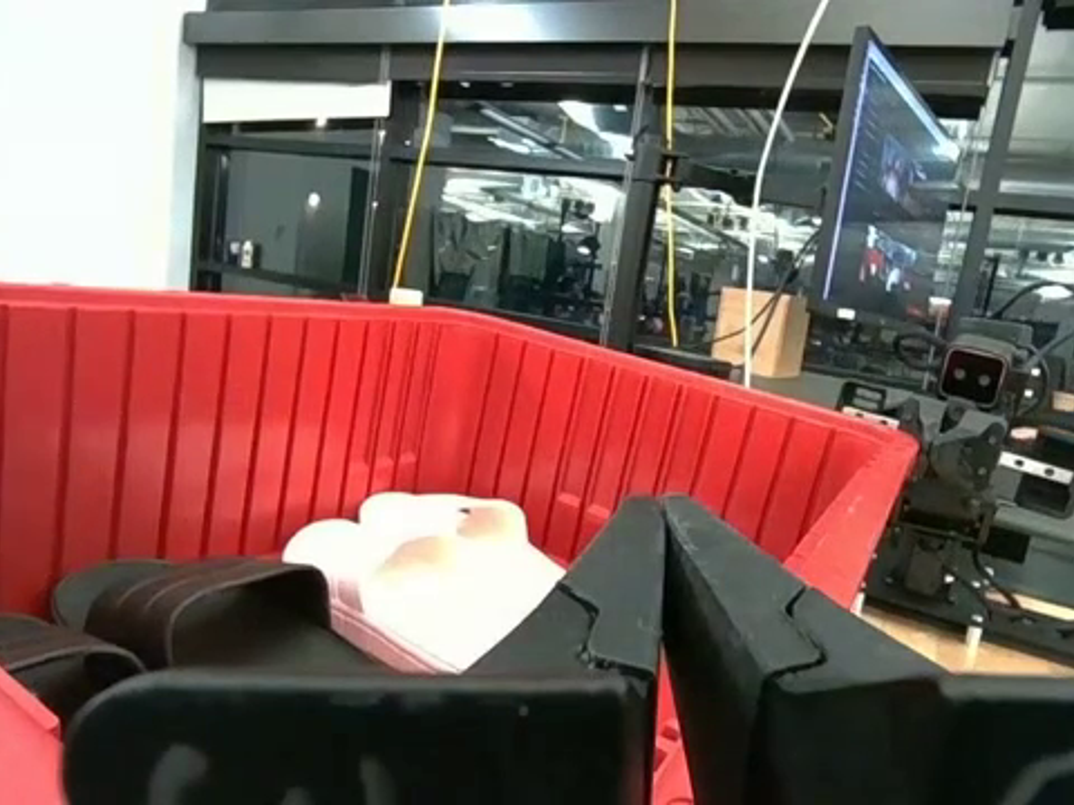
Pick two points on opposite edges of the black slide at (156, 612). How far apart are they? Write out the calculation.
Physical size ≈ 14.6 cm
Endpoints: (56, 611), (329, 615)
Size in pixels = √((329 - 56)² + (615 - 611)²) = 273 px
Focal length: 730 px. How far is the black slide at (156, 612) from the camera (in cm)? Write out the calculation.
Depth = focal length × physical size / size in pixels = 730 × 14.6 / 273 = 39.0 cm
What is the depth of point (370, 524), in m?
0.549
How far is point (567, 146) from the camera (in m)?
4.008
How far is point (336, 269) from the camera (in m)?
4.843
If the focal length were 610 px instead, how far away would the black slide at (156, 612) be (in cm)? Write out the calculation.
Depth = focal length × physical size / size in pixels = 610 × 14.6 / 273 = 32.6 cm
